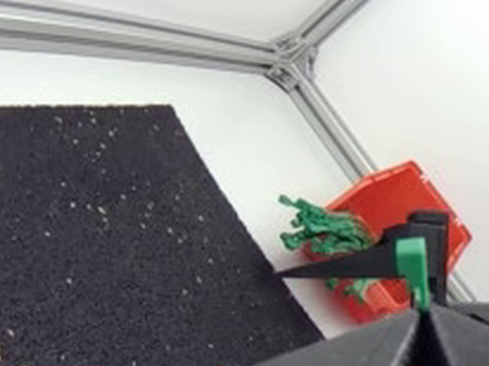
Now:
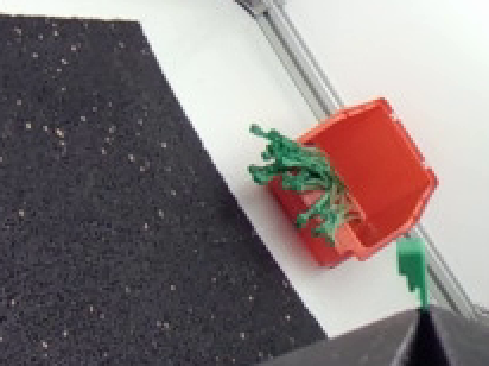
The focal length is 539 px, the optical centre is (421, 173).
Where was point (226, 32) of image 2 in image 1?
[259, 108]
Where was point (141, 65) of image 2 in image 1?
[175, 145]
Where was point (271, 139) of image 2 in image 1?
[300, 207]
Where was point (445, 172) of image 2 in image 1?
[474, 228]
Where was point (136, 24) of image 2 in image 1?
[169, 108]
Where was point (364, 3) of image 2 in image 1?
[389, 70]
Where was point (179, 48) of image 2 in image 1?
[212, 127]
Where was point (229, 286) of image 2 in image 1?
[265, 344]
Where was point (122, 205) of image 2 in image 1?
[162, 273]
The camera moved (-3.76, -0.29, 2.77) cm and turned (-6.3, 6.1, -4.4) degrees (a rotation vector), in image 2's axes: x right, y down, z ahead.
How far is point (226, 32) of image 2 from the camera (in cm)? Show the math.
Same point in image 1: (259, 108)
Lens distortion: too large to triangulate
Depth by eye ≈ 70.4 cm
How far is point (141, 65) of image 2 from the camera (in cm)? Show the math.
Same point in image 1: (175, 145)
Lens distortion: too large to triangulate
Depth by eye ≈ 45.9 cm
